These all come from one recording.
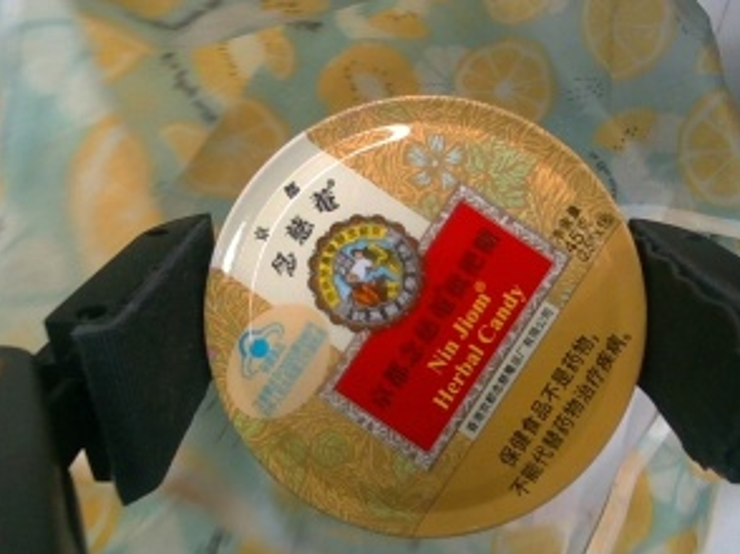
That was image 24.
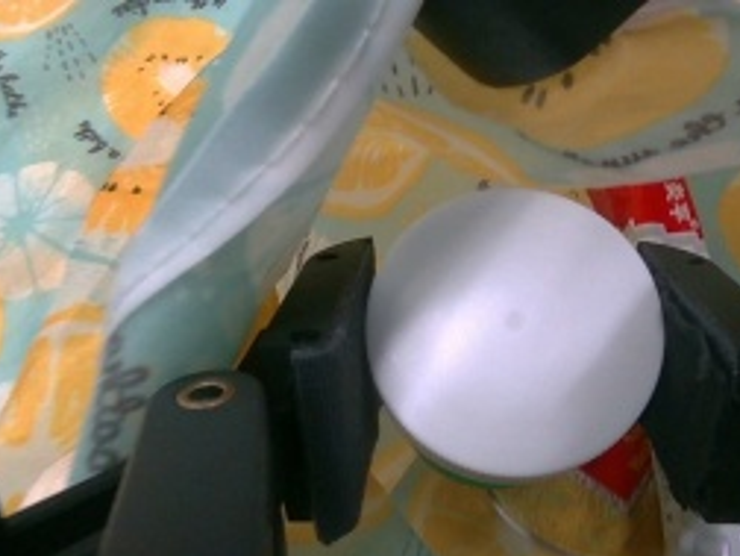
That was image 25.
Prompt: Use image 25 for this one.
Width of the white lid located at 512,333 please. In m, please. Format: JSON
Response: {"estimate_m": 0.039}

